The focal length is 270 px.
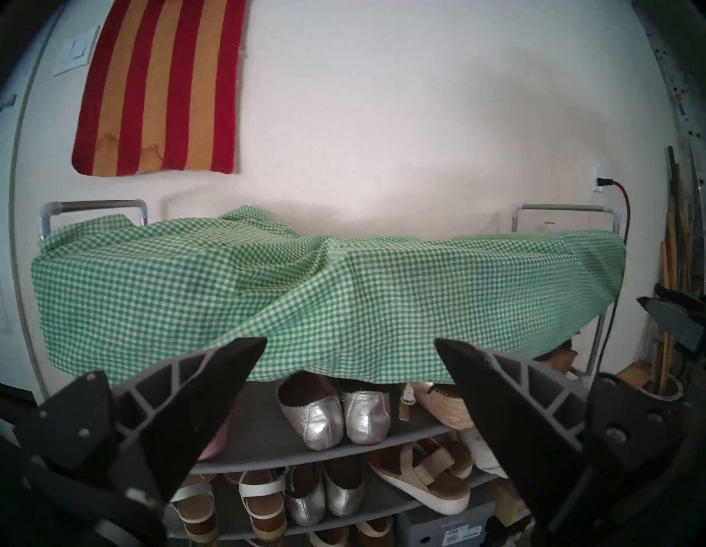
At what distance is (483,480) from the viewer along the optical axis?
0.452m

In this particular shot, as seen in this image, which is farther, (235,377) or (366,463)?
(366,463)

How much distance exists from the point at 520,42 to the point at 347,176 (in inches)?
27.35

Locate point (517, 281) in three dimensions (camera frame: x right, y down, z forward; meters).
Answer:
(0.199, 0.011, 0.307)

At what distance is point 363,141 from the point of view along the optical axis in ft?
1.893

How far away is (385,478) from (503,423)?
1.757 feet

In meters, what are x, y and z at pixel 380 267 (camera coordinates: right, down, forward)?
(0.030, -0.005, 0.270)

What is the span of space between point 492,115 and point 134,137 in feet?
2.751

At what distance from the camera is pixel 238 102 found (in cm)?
50.2

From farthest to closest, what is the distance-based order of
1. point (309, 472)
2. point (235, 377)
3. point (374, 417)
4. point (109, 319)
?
point (309, 472) → point (374, 417) → point (109, 319) → point (235, 377)

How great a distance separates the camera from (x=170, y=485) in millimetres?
57

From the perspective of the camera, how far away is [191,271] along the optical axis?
0.224 m

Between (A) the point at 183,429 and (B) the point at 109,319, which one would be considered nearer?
(A) the point at 183,429

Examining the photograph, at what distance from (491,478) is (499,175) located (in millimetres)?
711

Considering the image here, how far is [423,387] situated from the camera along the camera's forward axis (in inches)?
15.22

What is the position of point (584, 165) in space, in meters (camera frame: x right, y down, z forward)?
(0.776, -0.356, 0.759)

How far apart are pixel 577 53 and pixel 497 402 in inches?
50.39

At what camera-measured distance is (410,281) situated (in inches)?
10.92

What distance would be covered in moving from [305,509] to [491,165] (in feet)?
2.766

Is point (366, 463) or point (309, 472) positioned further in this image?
point (366, 463)

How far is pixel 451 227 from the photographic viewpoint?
66.9 cm

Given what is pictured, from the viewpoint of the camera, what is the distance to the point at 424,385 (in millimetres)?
384

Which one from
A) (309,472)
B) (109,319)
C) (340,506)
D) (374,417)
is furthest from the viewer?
(309,472)
